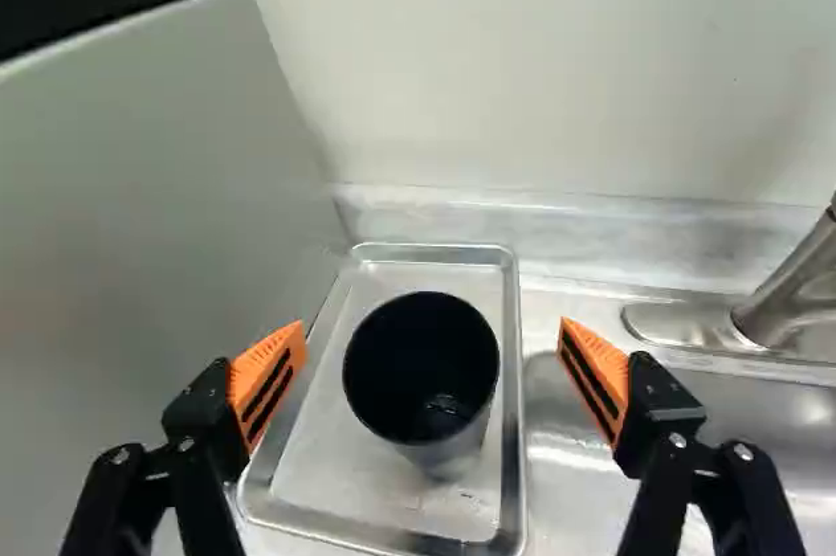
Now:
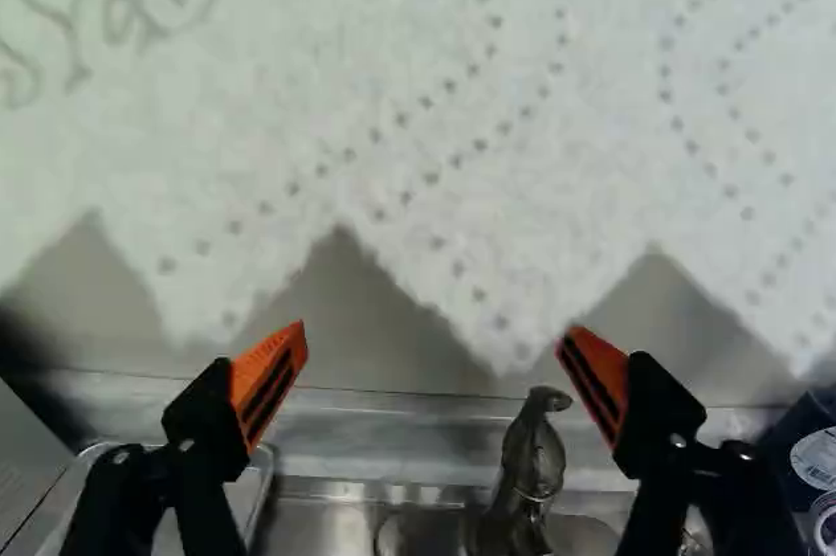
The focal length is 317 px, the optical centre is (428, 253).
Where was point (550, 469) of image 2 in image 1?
out of view
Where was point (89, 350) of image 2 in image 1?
[357, 158]
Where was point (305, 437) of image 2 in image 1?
[542, 239]
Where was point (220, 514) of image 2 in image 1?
on the gripper
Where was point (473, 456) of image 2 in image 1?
[714, 264]
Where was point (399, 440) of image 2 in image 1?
[637, 244]
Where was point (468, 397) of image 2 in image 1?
[724, 201]
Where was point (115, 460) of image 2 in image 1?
on the gripper
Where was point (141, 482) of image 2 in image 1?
on the gripper
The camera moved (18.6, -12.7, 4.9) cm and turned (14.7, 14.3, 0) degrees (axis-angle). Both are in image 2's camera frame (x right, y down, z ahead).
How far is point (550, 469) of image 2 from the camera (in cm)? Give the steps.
Same point in image 1: out of view, so can't triangulate
Depth ≈ 22.9 cm
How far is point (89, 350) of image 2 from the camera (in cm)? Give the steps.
Same point in image 1: (357, 158)
Lens distortion: too large to triangulate
Depth ≈ 34.5 cm
